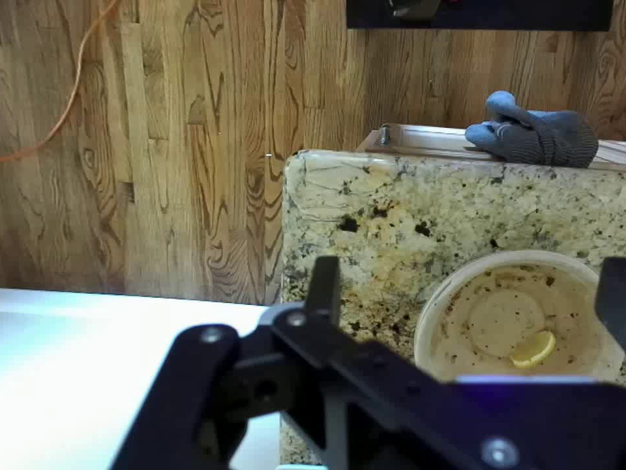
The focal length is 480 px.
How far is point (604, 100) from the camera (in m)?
1.334
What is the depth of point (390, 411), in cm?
8.0
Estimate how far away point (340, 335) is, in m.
0.108
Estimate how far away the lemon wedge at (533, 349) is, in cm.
51.9
